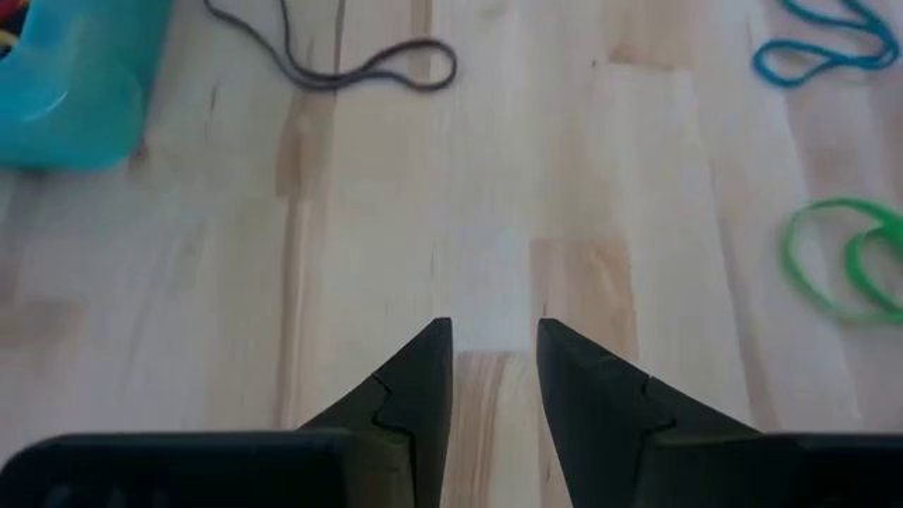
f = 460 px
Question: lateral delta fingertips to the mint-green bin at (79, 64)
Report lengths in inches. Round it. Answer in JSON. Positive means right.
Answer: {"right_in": -6}

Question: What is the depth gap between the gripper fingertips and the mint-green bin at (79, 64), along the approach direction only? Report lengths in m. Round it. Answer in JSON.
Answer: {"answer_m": 0.08}

